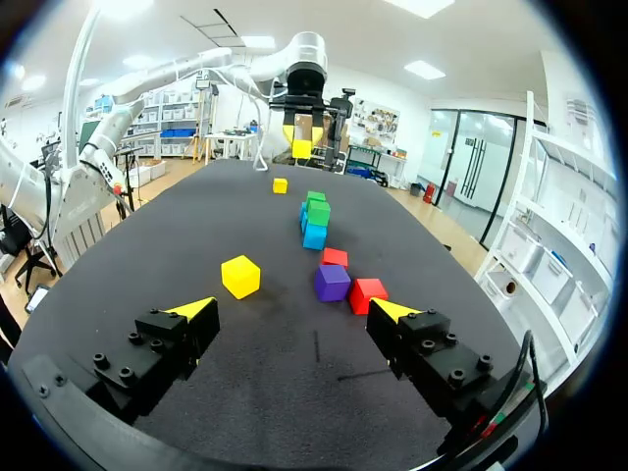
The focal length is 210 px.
Operator: which of the point at (x=194, y=280) and the point at (x=467, y=265) does the camera see from farther away
Robot: That's the point at (x=467, y=265).
Operator: In terms of depth, which comes first from the camera: the purple cube at (x=333, y=283) or the point at (x=408, y=272)?
Robot: The closer one is the purple cube at (x=333, y=283).
Operator: Tell me whether the point at (x=165, y=348) is closer to the camera than the point at (x=395, y=226).
Robot: yes
Operator: Between the point at (x=175, y=179) and the point at (x=362, y=174), which is nearer the lens?
Robot: Going with the point at (x=175, y=179).
Operator: Say how far the point at (x=362, y=174) is from the purple cube at (x=333, y=283). Give it in inches.
Robot: Somewhere around 179.0 inches.
